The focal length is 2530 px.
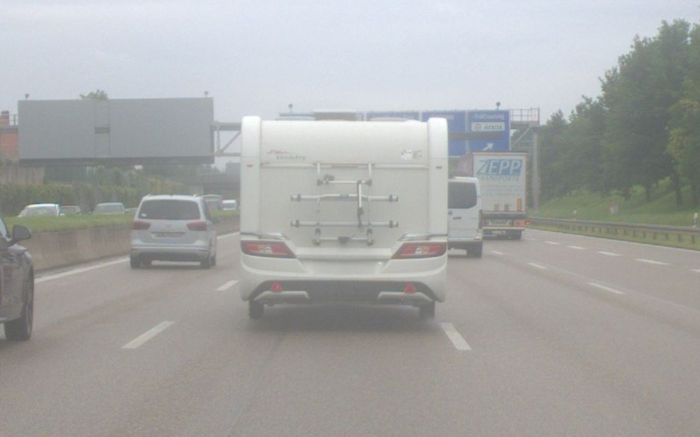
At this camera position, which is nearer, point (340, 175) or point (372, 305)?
point (340, 175)

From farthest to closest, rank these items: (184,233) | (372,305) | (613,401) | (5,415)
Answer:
(184,233) > (372,305) > (613,401) > (5,415)

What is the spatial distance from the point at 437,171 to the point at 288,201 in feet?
5.60

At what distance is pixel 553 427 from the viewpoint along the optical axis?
684 inches

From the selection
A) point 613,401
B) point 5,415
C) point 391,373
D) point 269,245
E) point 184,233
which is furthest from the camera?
point 184,233

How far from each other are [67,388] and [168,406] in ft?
5.83

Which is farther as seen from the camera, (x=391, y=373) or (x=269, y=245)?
(x=269, y=245)

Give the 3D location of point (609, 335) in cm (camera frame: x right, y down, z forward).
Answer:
(300, 135, 2928)

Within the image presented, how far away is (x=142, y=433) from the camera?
54.6 feet

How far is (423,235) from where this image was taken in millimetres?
28516

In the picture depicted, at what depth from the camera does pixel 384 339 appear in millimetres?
28343

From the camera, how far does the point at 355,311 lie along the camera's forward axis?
1235 inches

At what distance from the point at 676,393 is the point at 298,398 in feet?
10.2

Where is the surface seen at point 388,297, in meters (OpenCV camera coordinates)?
(0.43, 0.88, 28.39)

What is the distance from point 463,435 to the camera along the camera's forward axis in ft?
54.8

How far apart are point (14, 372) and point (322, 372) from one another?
2.74 metres

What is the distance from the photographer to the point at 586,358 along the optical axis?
25220 mm

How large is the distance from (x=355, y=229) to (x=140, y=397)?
917 cm

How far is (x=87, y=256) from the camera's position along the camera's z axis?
58.4 m

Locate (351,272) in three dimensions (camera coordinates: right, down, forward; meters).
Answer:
(0.02, 0.60, 28.59)

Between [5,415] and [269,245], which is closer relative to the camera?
[5,415]

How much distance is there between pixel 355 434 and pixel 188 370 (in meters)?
6.32

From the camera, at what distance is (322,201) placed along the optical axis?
28.4 m
